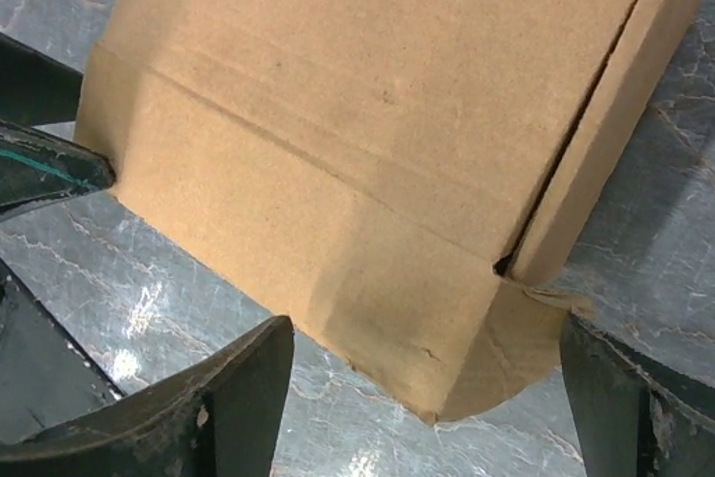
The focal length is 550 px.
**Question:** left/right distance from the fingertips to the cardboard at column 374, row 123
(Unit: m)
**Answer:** Left 0.013 m.

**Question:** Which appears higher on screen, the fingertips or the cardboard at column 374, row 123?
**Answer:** The cardboard at column 374, row 123.

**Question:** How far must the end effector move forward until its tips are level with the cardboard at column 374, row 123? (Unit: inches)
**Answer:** 1.7 in.

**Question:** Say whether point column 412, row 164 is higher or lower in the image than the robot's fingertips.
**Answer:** Higher.

